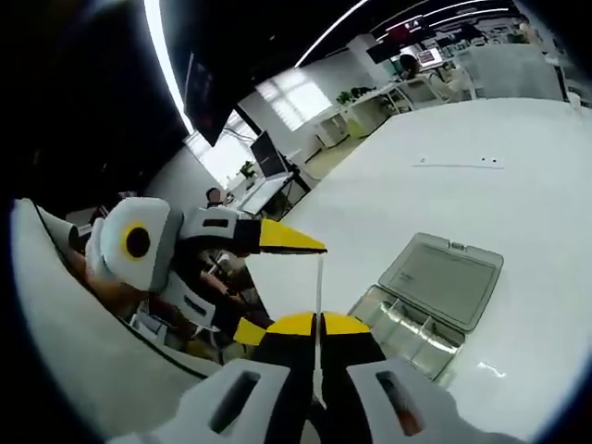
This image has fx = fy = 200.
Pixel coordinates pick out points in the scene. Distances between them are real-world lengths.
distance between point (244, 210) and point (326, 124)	414.5cm
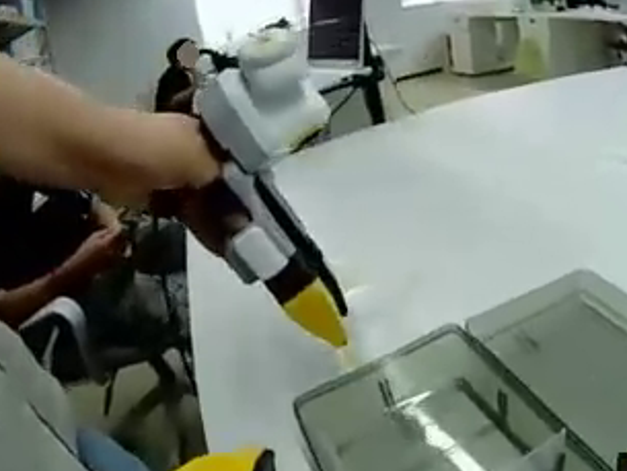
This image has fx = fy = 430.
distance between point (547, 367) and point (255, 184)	23.1cm
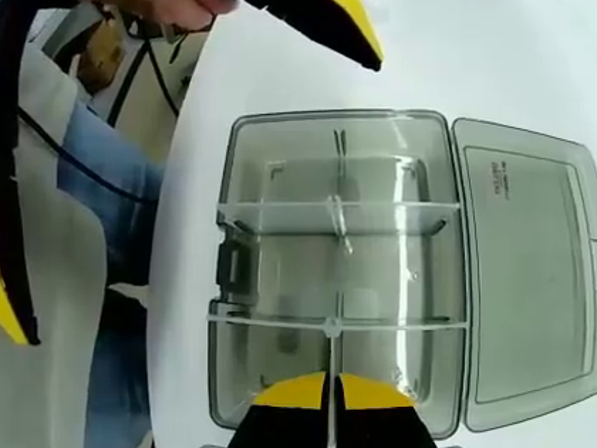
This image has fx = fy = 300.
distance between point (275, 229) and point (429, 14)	25.9cm
